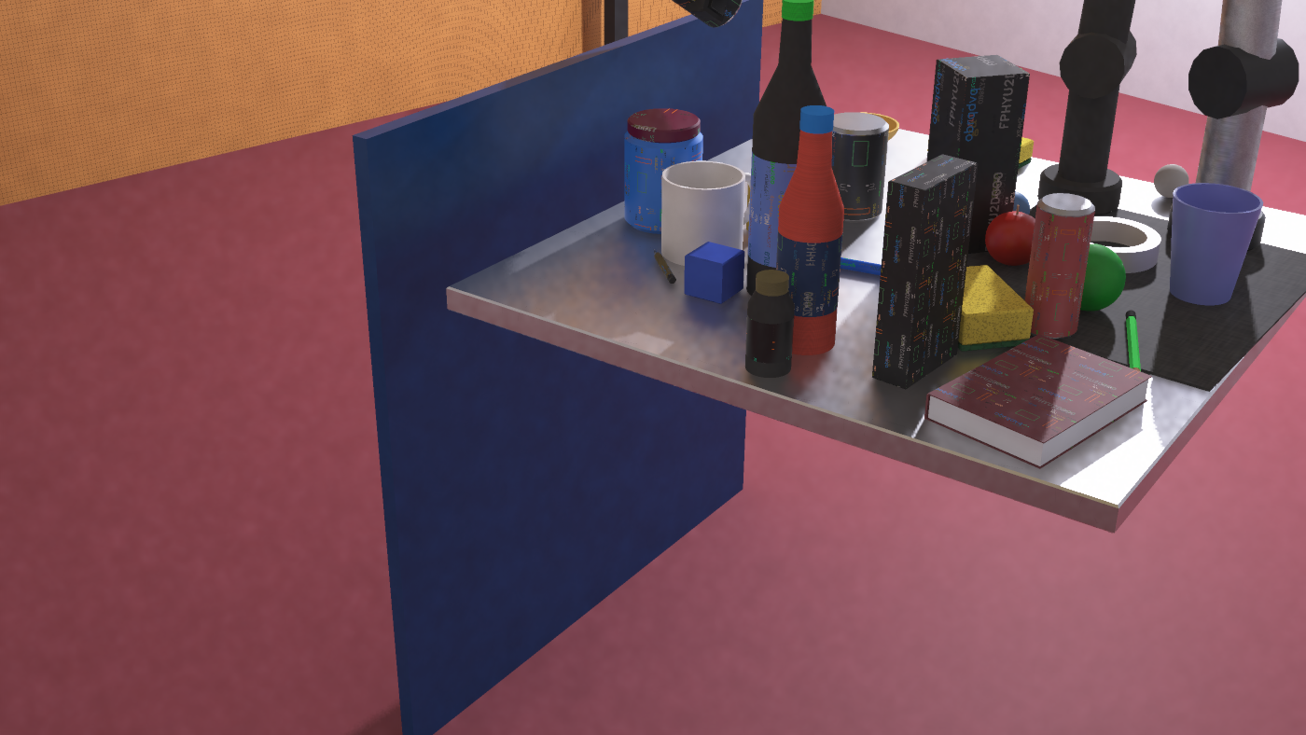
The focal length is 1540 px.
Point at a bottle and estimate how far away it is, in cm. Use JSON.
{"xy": [770, 325], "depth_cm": 139.3}
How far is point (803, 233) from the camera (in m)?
1.404
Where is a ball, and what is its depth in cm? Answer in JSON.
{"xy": [1170, 179], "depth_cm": 181.8}
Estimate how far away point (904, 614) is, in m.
2.192
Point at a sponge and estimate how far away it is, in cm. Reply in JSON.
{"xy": [992, 312], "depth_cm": 145.2}
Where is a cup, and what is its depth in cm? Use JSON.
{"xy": [1210, 240], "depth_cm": 152.2}
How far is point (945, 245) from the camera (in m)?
1.373
